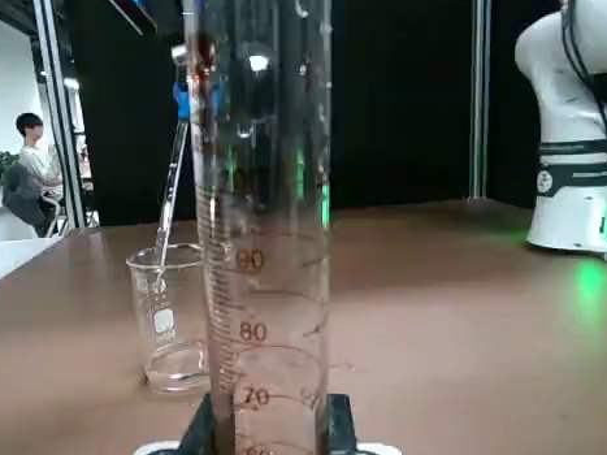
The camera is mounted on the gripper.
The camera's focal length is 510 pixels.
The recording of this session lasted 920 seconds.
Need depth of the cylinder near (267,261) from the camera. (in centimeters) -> about 10.4 cm
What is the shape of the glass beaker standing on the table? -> Cylindrical with an open top
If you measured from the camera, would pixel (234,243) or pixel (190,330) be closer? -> pixel (234,243)
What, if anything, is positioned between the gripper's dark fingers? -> A transparent graduated cylinder with reddish markings is between the gripper's fingers.
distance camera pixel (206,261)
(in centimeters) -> about 11.1 cm
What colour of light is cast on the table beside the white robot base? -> Green light
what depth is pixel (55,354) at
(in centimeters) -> about 54.7 cm
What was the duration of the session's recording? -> The recording lasted 920 seconds.
